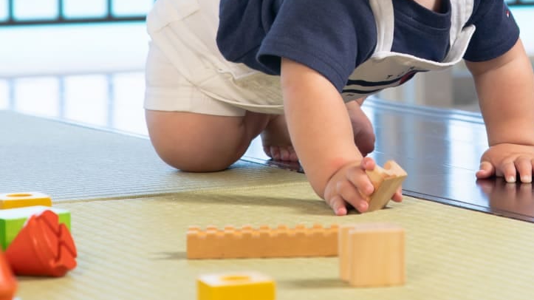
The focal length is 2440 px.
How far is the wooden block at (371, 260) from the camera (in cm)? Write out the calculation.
Opposite edges: (338, 256), (405, 256)
True span ≈ 4.2 cm
Span in pixels = 405 - 338 = 67 px
Depth = focal length * true span / span in pixels = 2440 * 4.2 / 67 = 153.0 cm
